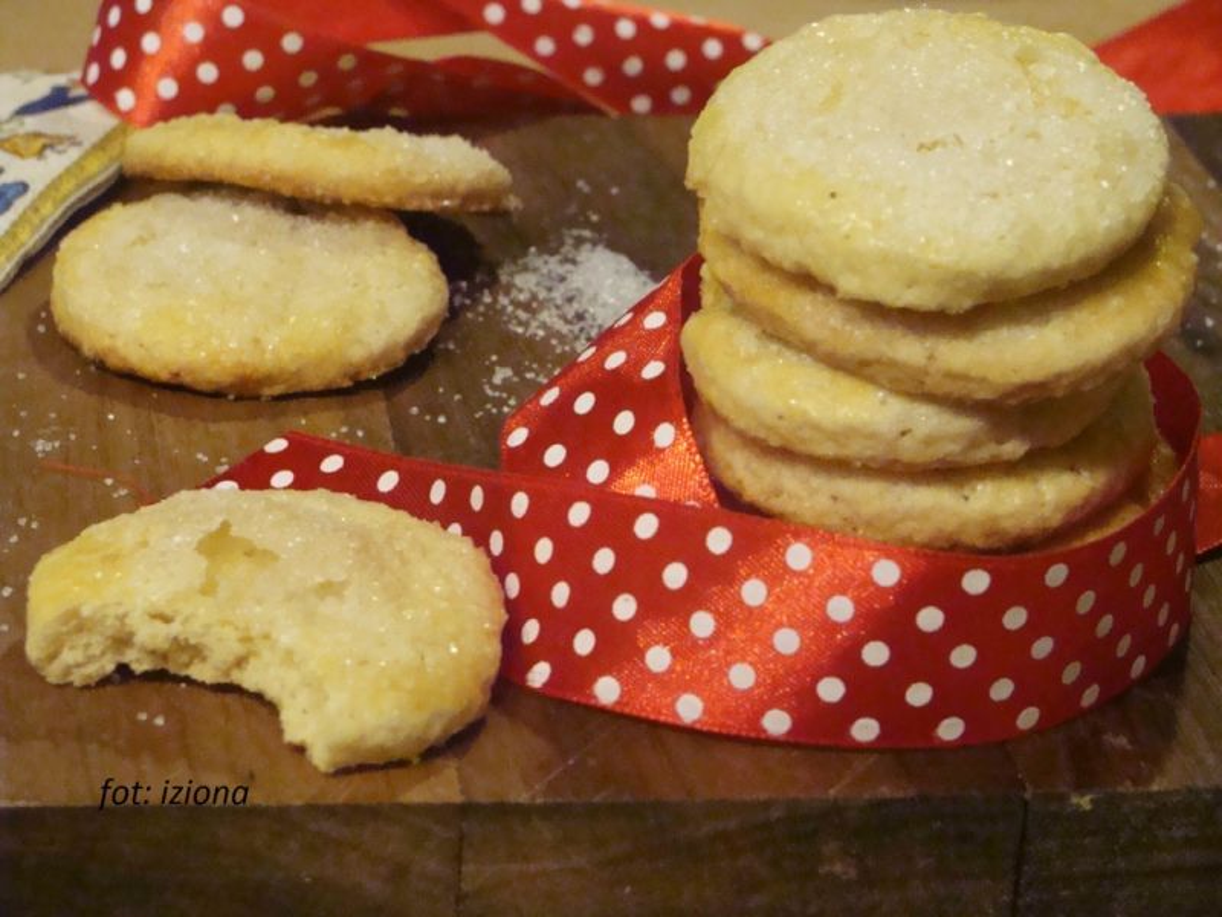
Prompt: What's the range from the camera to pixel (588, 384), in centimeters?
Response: 33.6 cm.

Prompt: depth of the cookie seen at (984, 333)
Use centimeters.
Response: 28.6 cm.

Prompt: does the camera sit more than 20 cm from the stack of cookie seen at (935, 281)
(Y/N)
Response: Y.

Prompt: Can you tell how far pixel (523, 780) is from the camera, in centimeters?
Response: 29.5 cm.

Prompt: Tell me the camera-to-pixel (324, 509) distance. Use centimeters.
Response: 31.8 cm.

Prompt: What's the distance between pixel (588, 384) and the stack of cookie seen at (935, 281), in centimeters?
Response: 7.0 cm.

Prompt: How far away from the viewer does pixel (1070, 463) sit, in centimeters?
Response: 30.5 cm.

